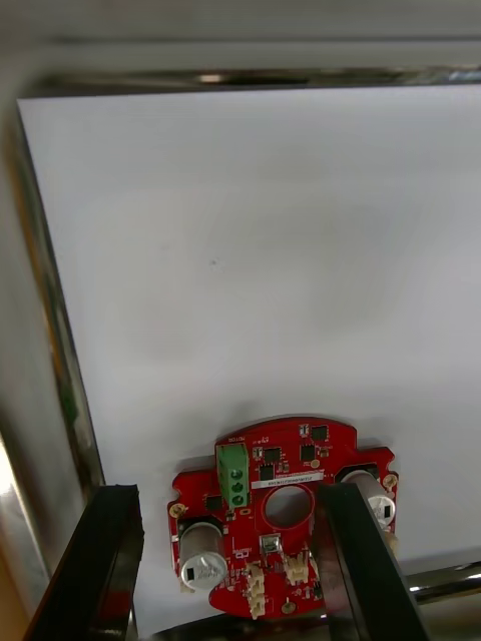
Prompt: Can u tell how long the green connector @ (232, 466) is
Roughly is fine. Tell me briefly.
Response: That's around 2 centimeters.

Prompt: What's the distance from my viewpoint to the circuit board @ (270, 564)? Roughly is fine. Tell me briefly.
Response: Depth: 15 centimeters.

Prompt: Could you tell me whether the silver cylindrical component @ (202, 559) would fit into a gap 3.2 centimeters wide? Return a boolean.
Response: true

